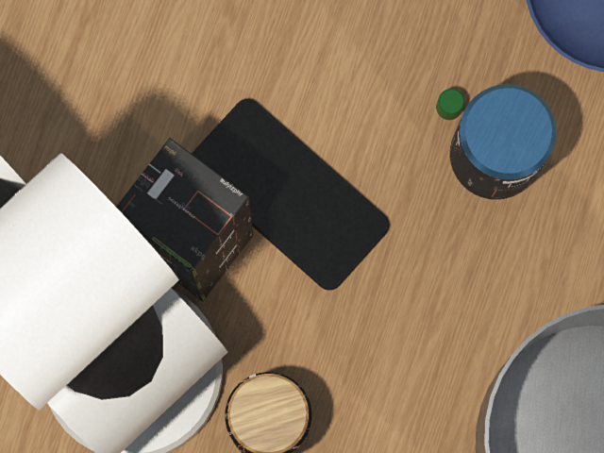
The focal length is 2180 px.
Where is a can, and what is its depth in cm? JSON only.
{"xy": [502, 142], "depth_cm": 165.8}
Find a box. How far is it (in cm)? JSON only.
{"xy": [189, 217], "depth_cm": 155.0}
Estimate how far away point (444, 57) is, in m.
1.780
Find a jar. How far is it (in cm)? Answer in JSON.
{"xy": [268, 414], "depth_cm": 161.5}
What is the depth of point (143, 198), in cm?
155.2
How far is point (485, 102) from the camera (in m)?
1.662
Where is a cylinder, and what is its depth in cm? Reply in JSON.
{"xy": [450, 104], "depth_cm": 174.8}
